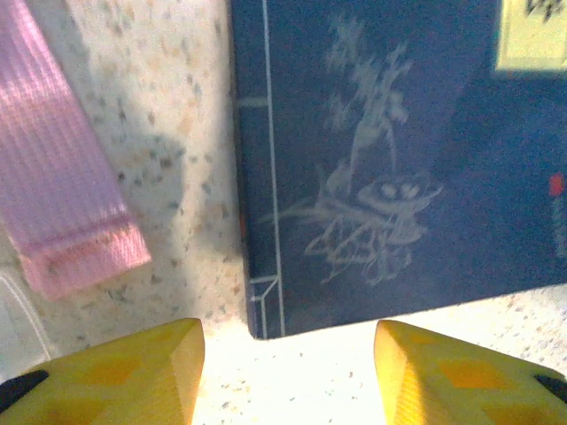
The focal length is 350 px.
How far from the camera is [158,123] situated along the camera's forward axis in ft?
0.299

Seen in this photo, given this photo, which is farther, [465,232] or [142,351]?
[465,232]

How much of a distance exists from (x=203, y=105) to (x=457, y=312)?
128 millimetres

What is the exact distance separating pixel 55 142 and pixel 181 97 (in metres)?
0.032

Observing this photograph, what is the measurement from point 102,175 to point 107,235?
0.048 ft

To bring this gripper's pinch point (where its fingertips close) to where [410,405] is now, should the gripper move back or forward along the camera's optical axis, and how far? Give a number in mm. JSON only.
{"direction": "back", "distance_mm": 24}

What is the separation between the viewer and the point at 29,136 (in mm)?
77

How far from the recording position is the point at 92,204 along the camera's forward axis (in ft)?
0.271

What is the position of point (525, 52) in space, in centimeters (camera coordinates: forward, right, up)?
(11.3, 8.0, 5.3)

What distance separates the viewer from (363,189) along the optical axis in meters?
0.104

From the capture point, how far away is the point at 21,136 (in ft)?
0.251

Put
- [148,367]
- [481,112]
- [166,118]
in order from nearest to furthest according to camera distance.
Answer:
[148,367] → [166,118] → [481,112]

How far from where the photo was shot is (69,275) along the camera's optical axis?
8.2 cm

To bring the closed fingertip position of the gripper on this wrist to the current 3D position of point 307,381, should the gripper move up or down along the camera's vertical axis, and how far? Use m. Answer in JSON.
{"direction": "down", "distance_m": 0.025}

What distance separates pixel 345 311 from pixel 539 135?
3.63 inches

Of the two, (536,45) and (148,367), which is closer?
(148,367)

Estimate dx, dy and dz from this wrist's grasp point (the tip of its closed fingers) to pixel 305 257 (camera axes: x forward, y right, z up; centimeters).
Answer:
(0.9, 0.5, 2.1)

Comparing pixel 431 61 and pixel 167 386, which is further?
pixel 431 61

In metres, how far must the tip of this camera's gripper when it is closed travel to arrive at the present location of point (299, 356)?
0.030

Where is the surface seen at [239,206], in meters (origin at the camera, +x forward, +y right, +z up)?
(0.101, -0.013, 0.002)

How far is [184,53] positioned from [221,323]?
78mm

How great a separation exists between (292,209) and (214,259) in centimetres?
2.8

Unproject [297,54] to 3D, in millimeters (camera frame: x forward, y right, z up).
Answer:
(92, 4, 42)

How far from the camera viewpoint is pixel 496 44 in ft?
0.358

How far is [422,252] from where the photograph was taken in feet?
0.372

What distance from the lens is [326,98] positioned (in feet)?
0.316

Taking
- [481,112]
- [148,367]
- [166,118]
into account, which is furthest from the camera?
[481,112]
